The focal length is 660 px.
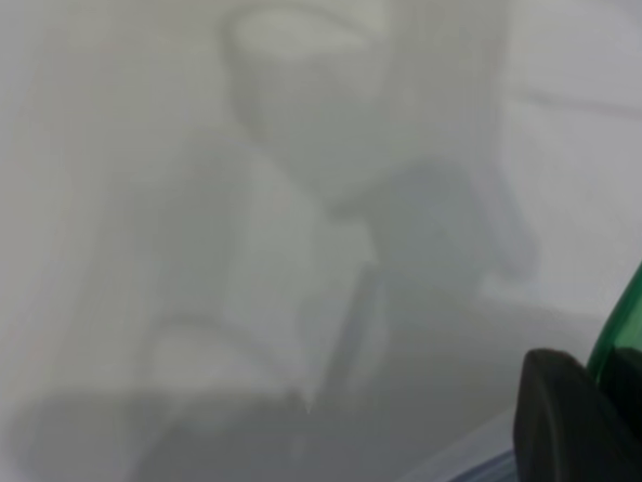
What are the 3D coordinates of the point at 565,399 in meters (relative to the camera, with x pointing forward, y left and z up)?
(0.110, -0.041, -0.026)

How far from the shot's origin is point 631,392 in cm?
10.7

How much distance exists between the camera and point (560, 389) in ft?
0.373

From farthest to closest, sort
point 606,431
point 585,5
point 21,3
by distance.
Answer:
point 585,5, point 21,3, point 606,431

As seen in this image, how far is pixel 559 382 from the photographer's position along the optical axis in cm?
11.5

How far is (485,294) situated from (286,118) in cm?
11.1

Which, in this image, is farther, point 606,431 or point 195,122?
point 195,122

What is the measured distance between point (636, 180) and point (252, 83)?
0.187m

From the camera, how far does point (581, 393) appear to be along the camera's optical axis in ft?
0.351

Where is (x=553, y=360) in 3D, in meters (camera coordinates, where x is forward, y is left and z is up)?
(0.124, -0.044, -0.022)

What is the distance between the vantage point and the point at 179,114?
266 mm

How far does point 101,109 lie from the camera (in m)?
0.257

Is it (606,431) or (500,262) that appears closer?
(606,431)

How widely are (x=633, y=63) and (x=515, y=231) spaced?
12.4 centimetres

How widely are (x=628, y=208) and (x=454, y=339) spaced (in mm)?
114

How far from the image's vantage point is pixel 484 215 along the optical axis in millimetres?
285

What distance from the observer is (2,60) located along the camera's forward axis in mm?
250

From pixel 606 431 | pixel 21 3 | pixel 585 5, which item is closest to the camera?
pixel 606 431

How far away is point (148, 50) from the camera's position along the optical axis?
0.268 m

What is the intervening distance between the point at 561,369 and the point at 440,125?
0.627ft

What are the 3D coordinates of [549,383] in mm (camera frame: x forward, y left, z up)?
(119, -41, -26)

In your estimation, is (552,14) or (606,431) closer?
(606,431)
